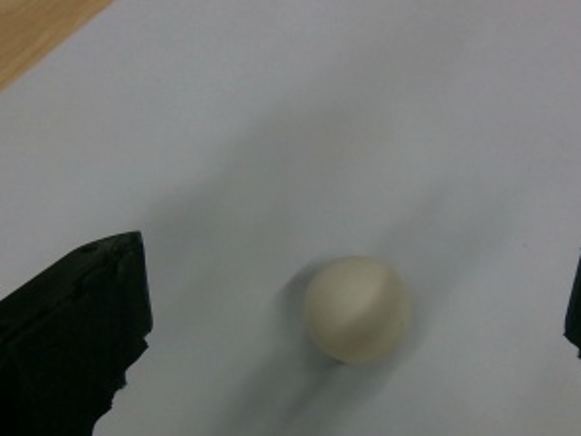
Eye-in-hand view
<question>Looking at the picture, what's the actual width of the cream-white ball? In meters, please.</question>
<answer>0.038</answer>
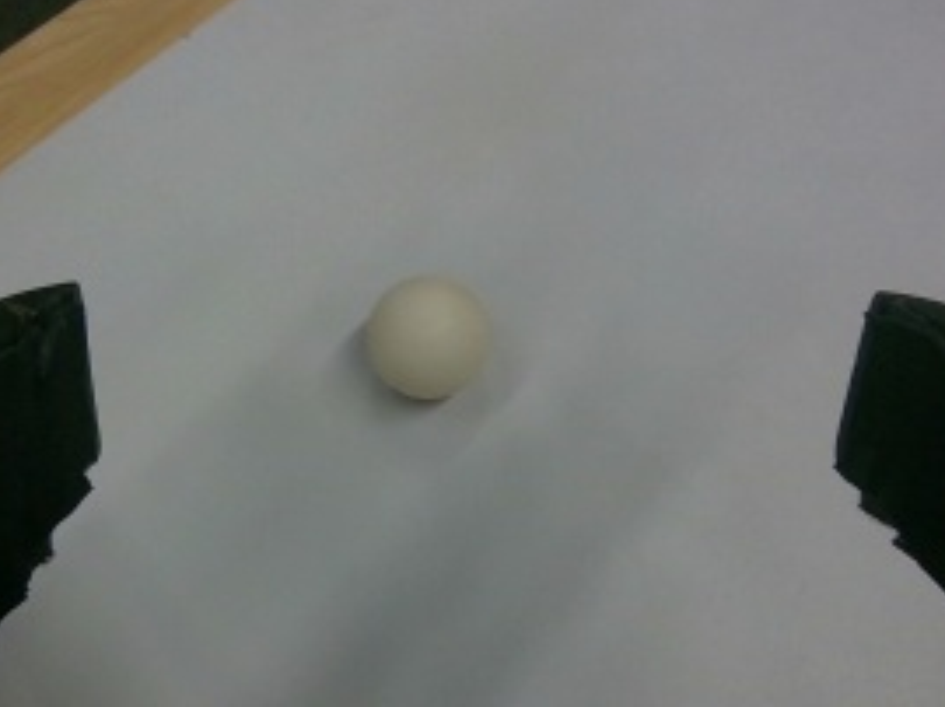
<question>Looking at the picture, what's the actual width of the ball? In meters, please.</question>
<answer>0.039</answer>
